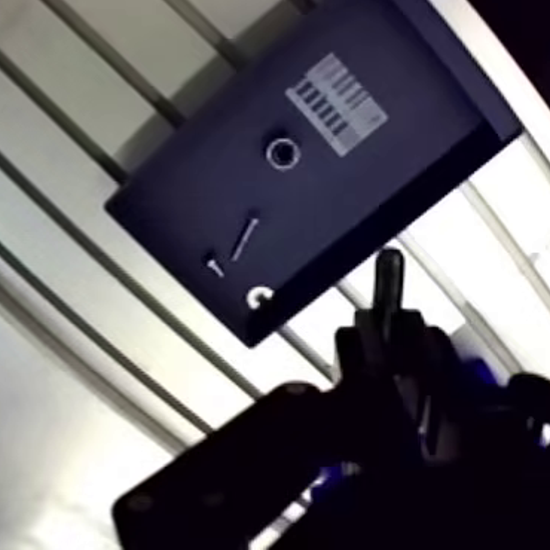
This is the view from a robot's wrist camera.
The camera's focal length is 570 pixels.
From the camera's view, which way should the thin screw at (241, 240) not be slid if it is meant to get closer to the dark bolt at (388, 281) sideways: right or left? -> Left.
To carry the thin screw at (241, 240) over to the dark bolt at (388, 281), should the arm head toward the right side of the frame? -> Yes.
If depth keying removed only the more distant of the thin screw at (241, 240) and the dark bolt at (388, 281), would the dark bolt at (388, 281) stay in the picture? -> Yes.
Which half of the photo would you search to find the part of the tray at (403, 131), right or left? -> Right.
